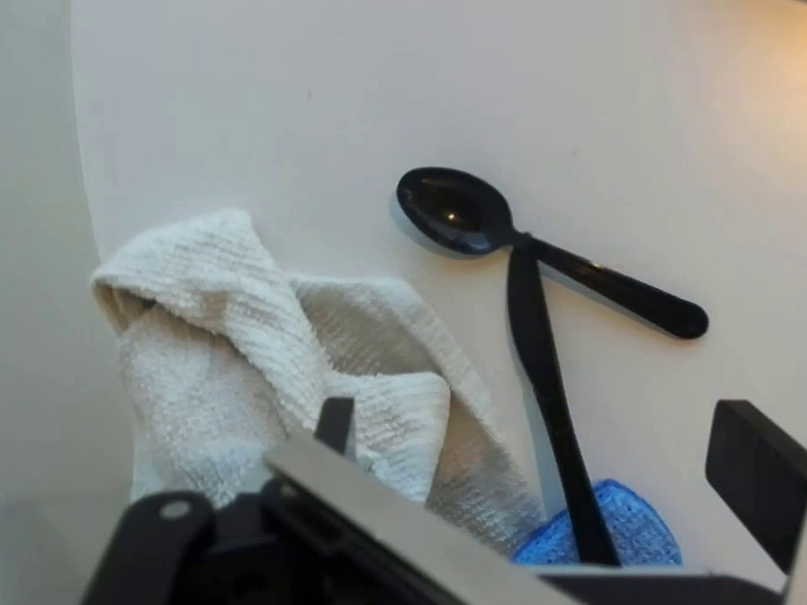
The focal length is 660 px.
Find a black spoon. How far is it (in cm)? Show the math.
Pixel: (457, 209)
Endpoints: (397, 186), (701, 308)
Size in pixels = √((701 - 397)² + (308 - 186)²) = 328 px
True size ≈ 15.4 cm
Distance from the camera = focal length · true size / size in pixels = 660 · 15.4 / 328 = 31.0 cm
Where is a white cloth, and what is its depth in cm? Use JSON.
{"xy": [252, 341], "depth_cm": 29.8}
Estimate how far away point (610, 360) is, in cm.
31.6
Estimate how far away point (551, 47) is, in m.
0.311
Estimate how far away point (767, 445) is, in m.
0.138
